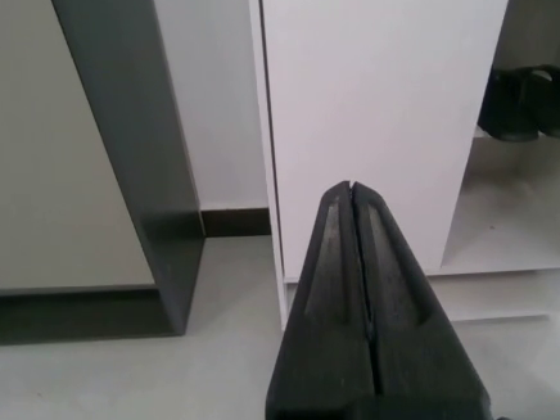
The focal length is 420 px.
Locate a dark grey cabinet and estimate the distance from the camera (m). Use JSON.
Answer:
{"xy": [23, 145], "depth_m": 0.399}

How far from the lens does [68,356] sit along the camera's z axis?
1.892 ft

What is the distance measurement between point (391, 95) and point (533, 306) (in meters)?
0.40

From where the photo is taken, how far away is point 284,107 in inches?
14.63

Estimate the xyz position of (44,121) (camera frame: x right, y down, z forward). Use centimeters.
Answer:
(-20.4, -7.7, 38.3)

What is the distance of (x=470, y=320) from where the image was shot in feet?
1.90

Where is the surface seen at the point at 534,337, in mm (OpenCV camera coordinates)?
(353, 176, 549)

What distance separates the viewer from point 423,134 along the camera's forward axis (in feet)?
1.27

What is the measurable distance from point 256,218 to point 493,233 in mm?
373

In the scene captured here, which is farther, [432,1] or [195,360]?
[195,360]

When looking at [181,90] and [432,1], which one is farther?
[181,90]

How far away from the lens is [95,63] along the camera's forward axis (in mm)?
372

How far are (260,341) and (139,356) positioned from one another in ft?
0.52

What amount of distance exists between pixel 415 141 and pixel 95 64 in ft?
0.96

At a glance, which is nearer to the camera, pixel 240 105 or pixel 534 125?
pixel 534 125

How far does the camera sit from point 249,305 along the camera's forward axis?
624 mm

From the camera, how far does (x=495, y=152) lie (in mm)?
623

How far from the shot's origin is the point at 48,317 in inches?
23.70
